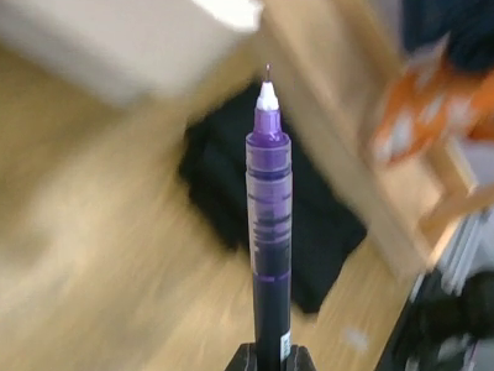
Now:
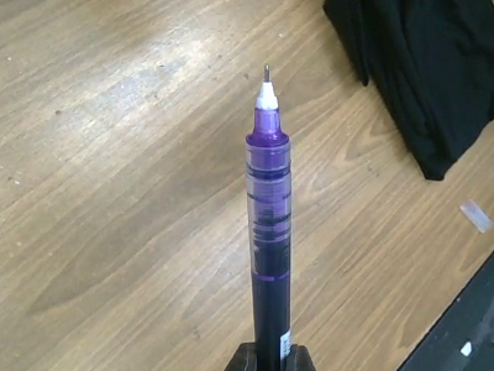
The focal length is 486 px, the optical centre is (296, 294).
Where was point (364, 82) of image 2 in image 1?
[234, 248]
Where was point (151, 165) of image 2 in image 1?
[52, 365]
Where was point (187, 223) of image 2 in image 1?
out of view
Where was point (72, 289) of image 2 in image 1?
out of view
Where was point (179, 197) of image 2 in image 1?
out of view
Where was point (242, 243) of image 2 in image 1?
out of view
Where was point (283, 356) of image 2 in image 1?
on the gripper
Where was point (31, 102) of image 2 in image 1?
out of view
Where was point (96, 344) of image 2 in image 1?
out of view
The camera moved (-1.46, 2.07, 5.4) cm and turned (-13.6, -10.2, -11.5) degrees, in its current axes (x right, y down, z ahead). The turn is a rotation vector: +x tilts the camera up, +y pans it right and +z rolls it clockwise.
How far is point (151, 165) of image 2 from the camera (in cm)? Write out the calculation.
Same point in image 1: (52, 365)
Lens distortion: small
Without the rotation = (52, 365) rotated by (13.6, 10.2, 11.5) degrees = (154, 210)
Disparity in y = 210 - 165 = 45 px
Pixels from centre = 210 - 294 = -84 px
Depth = (focal length * move down - pixels from centre * move ahead) / disparity = (486 * 2.07 - (-84) * 5.4) / 45 = (1006.02 - (-453.6)) / 45 = 1459.62 / 45 = 32.4 cm
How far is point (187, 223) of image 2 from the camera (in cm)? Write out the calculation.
Same point in image 1: out of view, so can't triangulate
Depth by eye ~ 33.7 cm
